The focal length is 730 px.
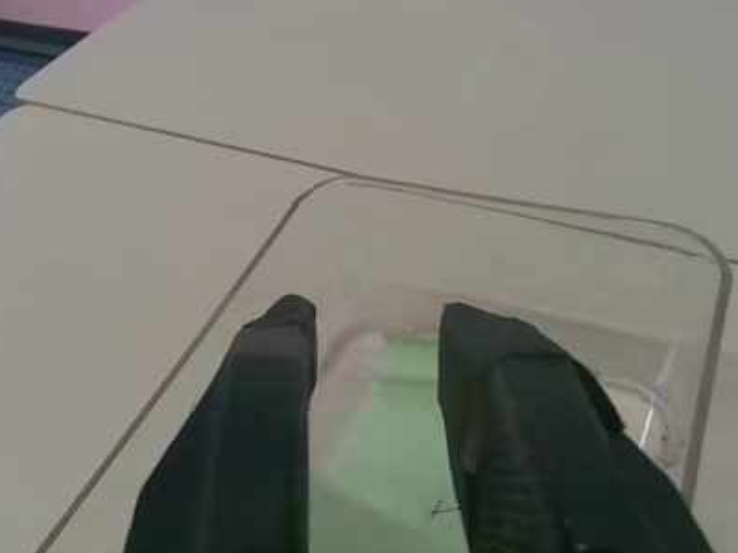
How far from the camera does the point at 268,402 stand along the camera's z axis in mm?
71

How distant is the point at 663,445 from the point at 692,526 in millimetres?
143

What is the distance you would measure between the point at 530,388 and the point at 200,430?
0.032 m

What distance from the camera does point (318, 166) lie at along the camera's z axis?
0.317 meters

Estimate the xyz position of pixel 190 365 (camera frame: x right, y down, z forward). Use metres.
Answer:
(-0.060, 0.030, 0.239)

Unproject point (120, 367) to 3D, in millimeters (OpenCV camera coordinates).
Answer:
(-85, 31, 244)

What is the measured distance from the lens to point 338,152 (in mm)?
323

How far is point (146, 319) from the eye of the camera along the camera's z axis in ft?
0.851

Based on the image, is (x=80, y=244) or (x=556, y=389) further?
(x=80, y=244)

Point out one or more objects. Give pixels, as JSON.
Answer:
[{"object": "clear box", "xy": [700, 273]}, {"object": "green note", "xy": [373, 419]}]

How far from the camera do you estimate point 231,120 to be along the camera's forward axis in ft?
1.173

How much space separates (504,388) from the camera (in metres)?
0.073

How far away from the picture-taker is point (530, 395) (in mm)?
72

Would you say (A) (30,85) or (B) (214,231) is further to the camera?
(A) (30,85)

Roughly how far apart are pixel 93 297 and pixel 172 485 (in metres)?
0.226

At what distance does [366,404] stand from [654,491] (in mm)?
158

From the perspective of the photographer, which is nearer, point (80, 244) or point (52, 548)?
point (52, 548)

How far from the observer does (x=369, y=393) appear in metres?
0.222
